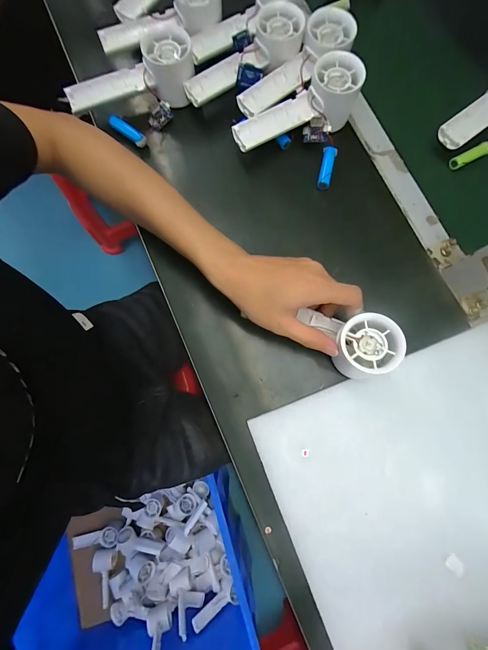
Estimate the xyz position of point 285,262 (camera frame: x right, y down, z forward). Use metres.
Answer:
(0.038, -0.059, 0.267)

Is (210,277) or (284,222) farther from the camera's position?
(284,222)

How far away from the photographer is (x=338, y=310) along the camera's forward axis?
11.70 inches

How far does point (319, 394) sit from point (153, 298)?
363mm

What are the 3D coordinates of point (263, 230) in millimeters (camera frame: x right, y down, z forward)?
(27, -131, 394)

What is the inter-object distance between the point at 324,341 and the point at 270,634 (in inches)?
40.00

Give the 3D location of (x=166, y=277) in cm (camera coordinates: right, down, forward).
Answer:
(-9.0, -5.5, 33.4)

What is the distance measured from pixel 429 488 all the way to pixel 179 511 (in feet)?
2.806

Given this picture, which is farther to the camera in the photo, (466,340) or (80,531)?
(80,531)

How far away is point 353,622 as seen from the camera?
26.9 cm

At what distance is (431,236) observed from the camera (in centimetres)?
34.5

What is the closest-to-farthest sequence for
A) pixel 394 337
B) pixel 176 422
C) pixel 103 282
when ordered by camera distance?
1. pixel 394 337
2. pixel 176 422
3. pixel 103 282

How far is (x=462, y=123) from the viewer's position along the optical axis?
0.364 metres

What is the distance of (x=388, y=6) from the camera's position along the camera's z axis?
0.485 m

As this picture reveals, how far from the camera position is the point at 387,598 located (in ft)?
0.895

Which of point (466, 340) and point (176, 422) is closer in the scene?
point (466, 340)

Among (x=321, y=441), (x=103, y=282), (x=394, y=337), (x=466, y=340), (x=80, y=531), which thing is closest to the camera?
(x=394, y=337)

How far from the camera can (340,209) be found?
0.361 metres

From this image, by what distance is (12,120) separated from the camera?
0.825 feet

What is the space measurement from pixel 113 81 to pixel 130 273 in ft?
2.838

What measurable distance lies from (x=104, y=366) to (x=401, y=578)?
1.476 ft

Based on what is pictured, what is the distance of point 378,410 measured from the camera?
12.04 inches

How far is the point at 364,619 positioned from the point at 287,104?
55.0cm
